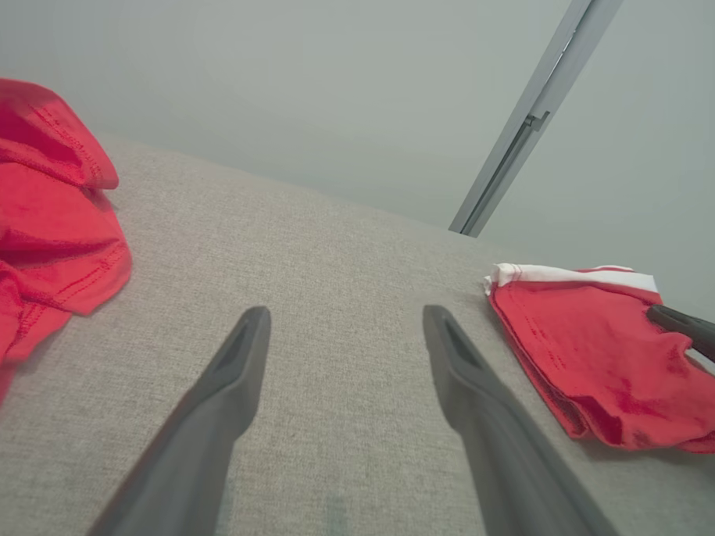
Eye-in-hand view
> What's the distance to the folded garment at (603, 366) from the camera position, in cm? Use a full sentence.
The estimated depth of the folded garment at (603, 366) from the camera is 24.4 cm.
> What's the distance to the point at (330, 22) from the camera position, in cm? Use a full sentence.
The estimated depth of the point at (330, 22) from the camera is 56.2 cm.
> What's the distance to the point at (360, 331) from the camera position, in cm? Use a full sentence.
The estimated depth of the point at (360, 331) from the camera is 23.7 cm.
